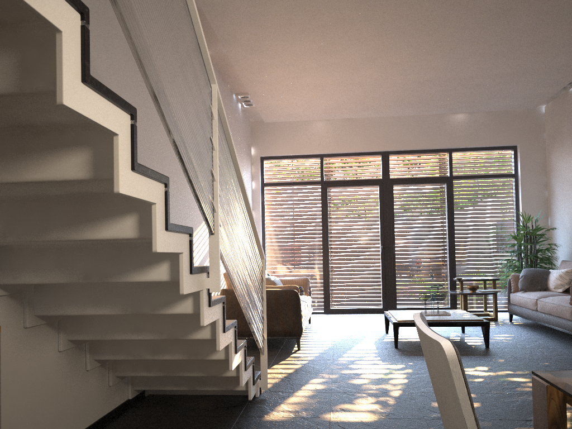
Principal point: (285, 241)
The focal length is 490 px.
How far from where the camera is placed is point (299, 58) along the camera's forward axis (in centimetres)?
591

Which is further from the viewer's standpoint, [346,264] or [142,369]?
[346,264]

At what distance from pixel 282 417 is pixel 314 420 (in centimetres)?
22

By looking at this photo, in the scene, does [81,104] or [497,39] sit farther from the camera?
[497,39]

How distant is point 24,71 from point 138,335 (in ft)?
5.72

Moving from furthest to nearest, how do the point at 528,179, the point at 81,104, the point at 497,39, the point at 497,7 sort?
the point at 528,179, the point at 497,39, the point at 497,7, the point at 81,104

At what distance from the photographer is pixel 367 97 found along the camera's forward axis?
7438 millimetres

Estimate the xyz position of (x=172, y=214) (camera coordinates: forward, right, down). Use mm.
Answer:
(4600, -1057, -251)

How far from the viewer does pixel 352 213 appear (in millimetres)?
9014

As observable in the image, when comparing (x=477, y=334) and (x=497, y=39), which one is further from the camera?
(x=477, y=334)

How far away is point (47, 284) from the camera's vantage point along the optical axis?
2435 millimetres

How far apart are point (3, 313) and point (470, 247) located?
797 cm

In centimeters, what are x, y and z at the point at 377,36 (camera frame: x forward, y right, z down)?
(537, 100, -223)

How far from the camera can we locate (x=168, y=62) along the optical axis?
1725 millimetres

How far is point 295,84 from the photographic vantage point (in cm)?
681

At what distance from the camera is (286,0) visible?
15.0 feet

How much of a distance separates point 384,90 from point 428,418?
5.18 meters

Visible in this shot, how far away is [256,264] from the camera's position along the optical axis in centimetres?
349

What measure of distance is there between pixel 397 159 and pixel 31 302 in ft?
24.7

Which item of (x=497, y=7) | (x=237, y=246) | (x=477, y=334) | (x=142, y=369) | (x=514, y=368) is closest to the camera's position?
(x=237, y=246)

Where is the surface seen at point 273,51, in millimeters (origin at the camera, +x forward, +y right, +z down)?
(5705, -145, -2192)

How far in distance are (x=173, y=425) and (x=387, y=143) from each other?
6.86 m

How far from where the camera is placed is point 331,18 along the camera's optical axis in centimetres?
493
